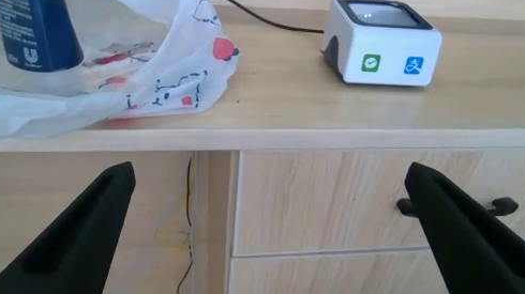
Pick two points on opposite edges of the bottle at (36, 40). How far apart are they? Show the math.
Physical span ≈ 5.9 cm
Edge pixels: (4, 48), (75, 32)
Span in the image = √((75 - 4)² + (48 - 32)²) = 73 px
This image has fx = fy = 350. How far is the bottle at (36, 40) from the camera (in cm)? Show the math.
Distance = focal length × physical span / span in the image = 350 × 5.9 / 73 = 28.3 cm
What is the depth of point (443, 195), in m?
0.109
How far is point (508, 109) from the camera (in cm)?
33.5
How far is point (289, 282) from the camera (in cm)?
42.5
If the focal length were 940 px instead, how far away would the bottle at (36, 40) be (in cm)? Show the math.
Distance = focal length × physical span / span in the image = 940 × 5.9 / 73 = 76.0 cm
